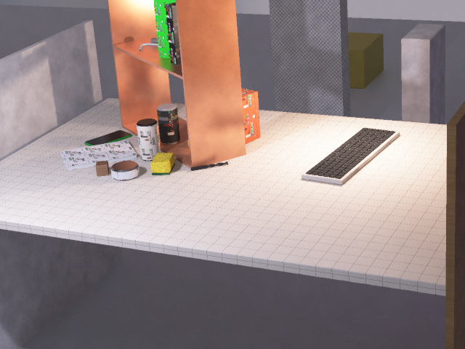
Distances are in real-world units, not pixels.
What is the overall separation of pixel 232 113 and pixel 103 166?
425mm

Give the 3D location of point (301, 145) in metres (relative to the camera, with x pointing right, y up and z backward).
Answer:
(0.219, 0.094, -3.235)

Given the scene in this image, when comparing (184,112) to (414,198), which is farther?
(184,112)

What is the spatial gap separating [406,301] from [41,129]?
4.715 ft

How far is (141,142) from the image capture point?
3180 millimetres

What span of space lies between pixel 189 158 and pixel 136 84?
0.455 metres

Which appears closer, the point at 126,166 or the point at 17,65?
the point at 126,166

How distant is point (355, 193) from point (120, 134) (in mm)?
949

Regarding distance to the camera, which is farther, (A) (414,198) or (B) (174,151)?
(B) (174,151)

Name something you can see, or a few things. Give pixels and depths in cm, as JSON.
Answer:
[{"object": "phone", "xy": [109, 138], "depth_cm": 340.0}, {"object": "sponge", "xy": [163, 163], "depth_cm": 306.6}]

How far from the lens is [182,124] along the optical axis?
3476 millimetres

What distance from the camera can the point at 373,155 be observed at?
3081mm

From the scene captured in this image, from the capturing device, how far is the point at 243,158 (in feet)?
10.365

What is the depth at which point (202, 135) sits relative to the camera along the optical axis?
3086 mm

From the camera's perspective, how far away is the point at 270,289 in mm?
3825

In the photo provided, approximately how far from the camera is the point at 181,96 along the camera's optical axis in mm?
6144

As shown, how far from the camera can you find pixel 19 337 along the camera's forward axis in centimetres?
355.1

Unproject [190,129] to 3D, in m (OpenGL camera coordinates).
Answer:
(-0.126, 0.135, -3.059)
